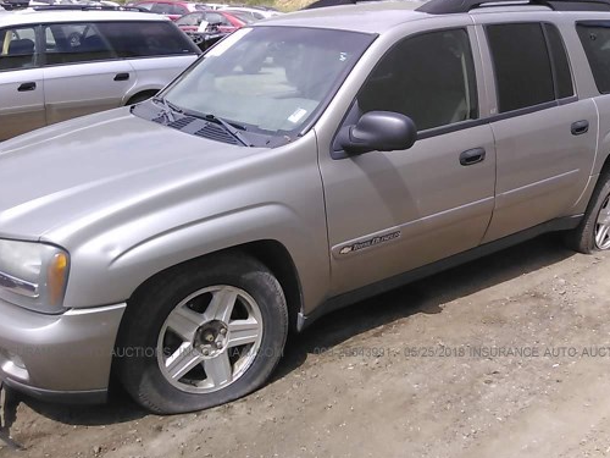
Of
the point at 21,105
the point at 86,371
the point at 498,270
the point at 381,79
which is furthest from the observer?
the point at 21,105

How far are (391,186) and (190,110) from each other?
4.07ft

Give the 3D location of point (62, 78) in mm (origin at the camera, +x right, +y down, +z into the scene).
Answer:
(-2685, -1664, 7180)

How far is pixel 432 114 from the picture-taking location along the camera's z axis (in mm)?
3645

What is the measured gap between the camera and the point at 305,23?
3864 millimetres

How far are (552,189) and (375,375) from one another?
1896mm

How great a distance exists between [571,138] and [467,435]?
2.32 meters

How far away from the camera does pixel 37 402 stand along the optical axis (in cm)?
315

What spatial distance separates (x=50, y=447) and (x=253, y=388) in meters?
0.92

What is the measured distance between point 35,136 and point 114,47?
4.27 metres

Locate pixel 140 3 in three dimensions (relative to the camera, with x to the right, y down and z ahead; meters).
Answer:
(-8.18, -11.25, 32.15)

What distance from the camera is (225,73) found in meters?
3.90

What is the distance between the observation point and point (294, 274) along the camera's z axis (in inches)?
126

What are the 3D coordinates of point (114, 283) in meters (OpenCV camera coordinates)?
(-0.76, 0.22, 2.60)

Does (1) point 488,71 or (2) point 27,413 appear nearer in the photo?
(2) point 27,413

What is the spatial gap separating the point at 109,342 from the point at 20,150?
1389 mm

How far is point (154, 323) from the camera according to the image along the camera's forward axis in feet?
9.10

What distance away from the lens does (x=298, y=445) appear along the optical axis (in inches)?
113

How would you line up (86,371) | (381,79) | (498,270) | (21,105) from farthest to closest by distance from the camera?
(21,105) > (498,270) > (381,79) > (86,371)

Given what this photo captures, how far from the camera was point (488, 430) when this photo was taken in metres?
2.98

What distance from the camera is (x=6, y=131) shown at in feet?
22.6

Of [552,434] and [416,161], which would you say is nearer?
[552,434]

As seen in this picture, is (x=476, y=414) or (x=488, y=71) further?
(x=488, y=71)
